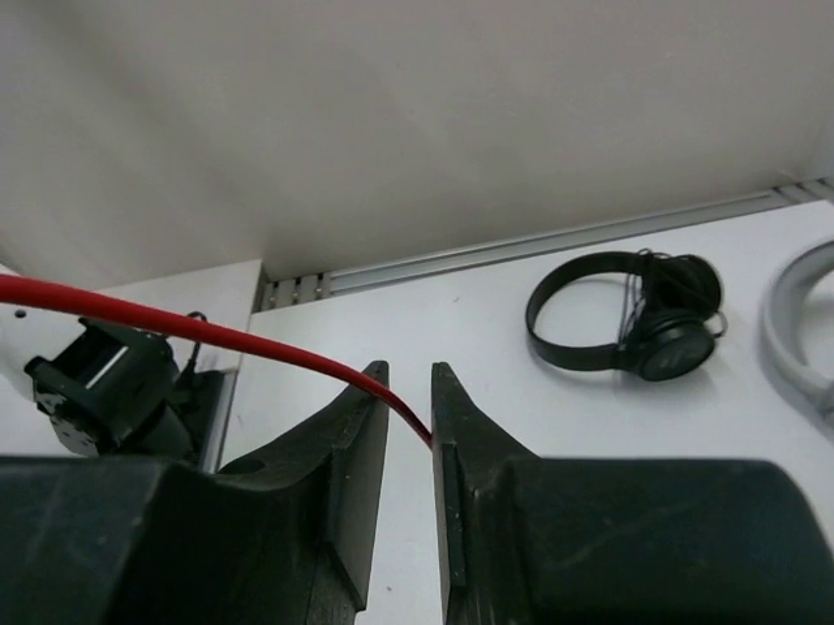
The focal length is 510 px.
- Tell me how much farther the gripper must advance to line up with the grey headset seen at [791, 287]. Give it in mm. Just the number.
= 212
- Checking alignment with the grey headset seen at [791, 287]: does the arm go left or right?
= right
